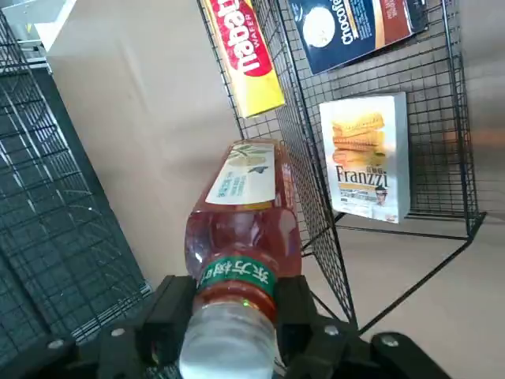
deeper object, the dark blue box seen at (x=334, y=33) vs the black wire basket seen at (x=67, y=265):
black wire basket
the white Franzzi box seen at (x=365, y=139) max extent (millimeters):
155
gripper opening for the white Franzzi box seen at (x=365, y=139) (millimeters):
103
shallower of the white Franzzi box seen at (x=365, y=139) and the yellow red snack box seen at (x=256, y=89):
yellow red snack box
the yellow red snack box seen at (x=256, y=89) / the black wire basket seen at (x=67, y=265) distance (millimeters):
1557
